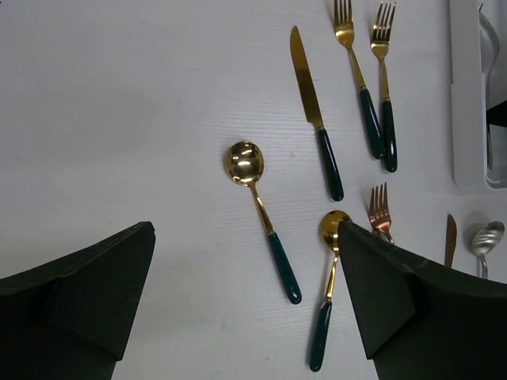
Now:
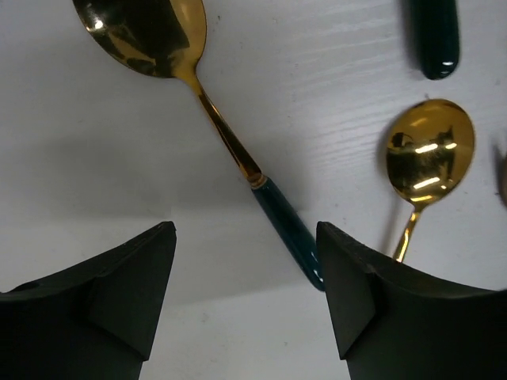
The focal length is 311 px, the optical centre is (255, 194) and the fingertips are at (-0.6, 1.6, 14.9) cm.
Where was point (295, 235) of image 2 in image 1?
[283, 265]
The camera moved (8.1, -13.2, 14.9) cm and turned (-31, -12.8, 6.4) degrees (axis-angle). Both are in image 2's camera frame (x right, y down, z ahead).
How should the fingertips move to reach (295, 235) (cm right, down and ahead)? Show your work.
Same point in image 1: (283, 265)
Lens distortion: small
Without the rotation = (283, 265) rotated by (31, 12.8, -6.4) degrees = (358, 83)
Shift in y = 83 - 235 = -152 px
Pixels from centre = 83 - 194 = -111 px
Depth = (focal length * move down - pixels from centre * move ahead) / shift = (311 * (-13.2) - (-111) * 14.9) / (-152) = (-4105.2 - (-1653.9)) / (-152) = -2451.3 / (-152) = 16.1 cm
Right of the camera = (x - centre x) * depth / focal length = (295 - 255) * 16.1 / 311 = 2.1 cm
Down from the camera = (y - centre y) * depth / focal length = (235 - 194) * 16.1 / 311 = 2.1 cm
From the fingertips = (right, down, depth) - fingertips = (2.1, 2.1, 16.1) - (-0.6, 1.6, 14.9) = (2.7, 0.5, 1.2) cm
Would closing now pinch that exact spot? maybe
